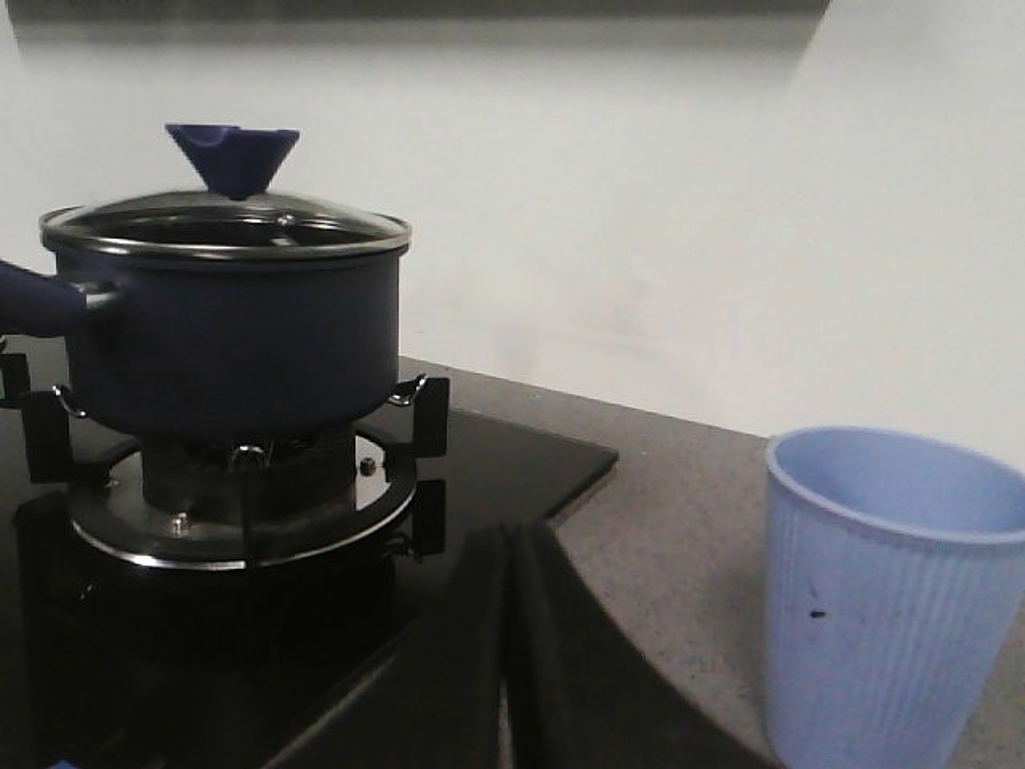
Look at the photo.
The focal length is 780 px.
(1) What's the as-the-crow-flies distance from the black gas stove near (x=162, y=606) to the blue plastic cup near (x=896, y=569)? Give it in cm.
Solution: A straight line from the black gas stove near (x=162, y=606) to the blue plastic cup near (x=896, y=569) would be 28.4 centimetres long.
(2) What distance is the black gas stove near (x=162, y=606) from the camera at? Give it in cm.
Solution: The distance between the lens and the black gas stove near (x=162, y=606) is 33.4 centimetres.
